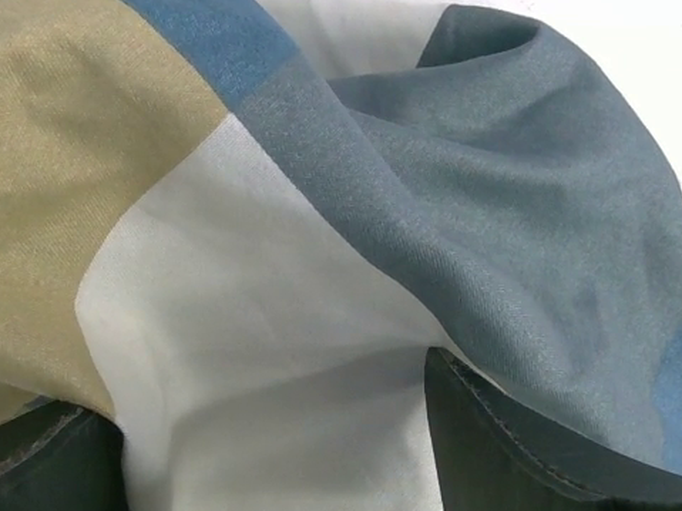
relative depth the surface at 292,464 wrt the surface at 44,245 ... 26 mm
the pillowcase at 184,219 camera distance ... 116 mm
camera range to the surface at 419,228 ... 125 mm
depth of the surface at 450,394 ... 120 mm
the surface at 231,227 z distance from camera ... 117 mm
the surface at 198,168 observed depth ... 112 mm
